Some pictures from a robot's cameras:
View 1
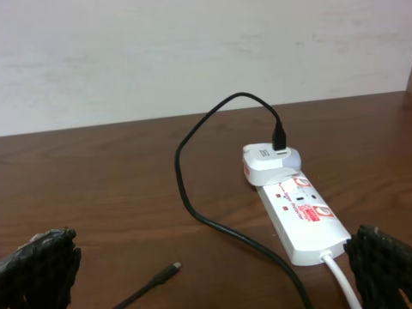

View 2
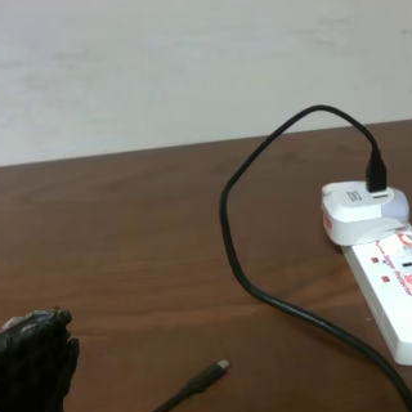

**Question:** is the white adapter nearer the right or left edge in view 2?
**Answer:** right

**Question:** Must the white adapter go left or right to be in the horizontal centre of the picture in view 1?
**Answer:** left

